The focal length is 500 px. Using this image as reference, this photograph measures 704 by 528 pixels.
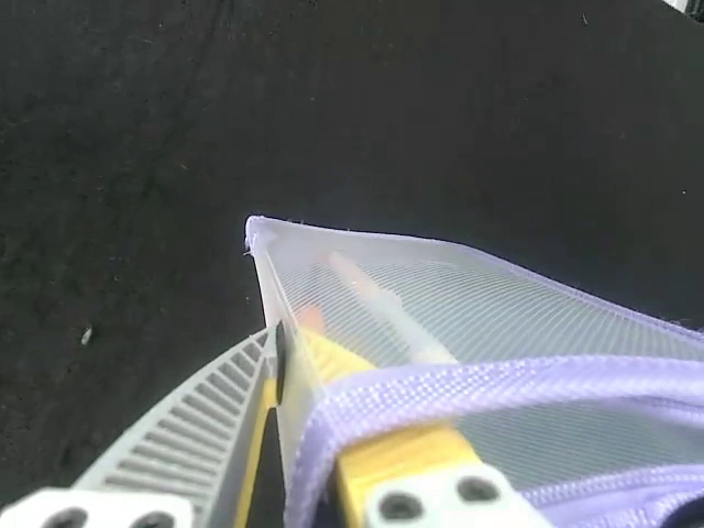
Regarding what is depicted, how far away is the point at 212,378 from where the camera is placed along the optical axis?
0.368ft

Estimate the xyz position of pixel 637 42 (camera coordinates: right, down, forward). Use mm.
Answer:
(180, -130, 302)

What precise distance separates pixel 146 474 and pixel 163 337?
0.626 ft

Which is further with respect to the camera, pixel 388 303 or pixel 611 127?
pixel 611 127

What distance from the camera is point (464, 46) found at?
284mm

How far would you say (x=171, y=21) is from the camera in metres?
0.257

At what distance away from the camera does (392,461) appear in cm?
8.7

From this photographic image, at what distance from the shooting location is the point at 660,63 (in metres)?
0.306

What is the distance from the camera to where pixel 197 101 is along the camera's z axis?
0.261m

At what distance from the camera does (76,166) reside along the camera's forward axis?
253 mm

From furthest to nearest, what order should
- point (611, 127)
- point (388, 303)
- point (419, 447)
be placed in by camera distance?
1. point (611, 127)
2. point (388, 303)
3. point (419, 447)

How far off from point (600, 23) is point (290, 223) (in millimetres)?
219

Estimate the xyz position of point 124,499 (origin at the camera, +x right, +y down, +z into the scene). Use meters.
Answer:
(-0.031, 0.035, 0.073)

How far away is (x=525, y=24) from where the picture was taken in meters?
0.289

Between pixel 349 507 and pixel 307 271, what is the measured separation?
0.147 metres

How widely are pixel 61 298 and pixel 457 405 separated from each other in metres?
0.228

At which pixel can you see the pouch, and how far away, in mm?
(473,319), 215 mm

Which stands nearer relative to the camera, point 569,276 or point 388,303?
point 388,303
